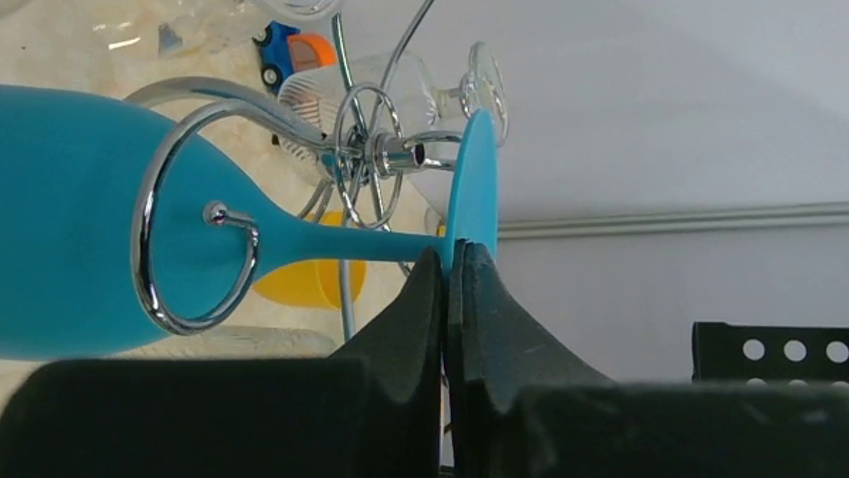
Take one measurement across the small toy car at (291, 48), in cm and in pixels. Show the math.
True size ≈ 7.1 cm
Edge pixels: (261, 64), (317, 35)
Size in the image = √((317 - 261)² + (64 - 35)²) = 63 px
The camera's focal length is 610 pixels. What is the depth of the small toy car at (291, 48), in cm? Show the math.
Distance = focal length × true size / size in the image = 610 × 7.1 / 63 = 68.7 cm
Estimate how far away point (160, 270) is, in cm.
13.3
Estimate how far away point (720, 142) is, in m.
0.892
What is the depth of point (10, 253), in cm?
12.6
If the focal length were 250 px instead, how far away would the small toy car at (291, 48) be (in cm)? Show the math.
Distance = focal length × true size / size in the image = 250 × 7.1 / 63 = 28.2 cm
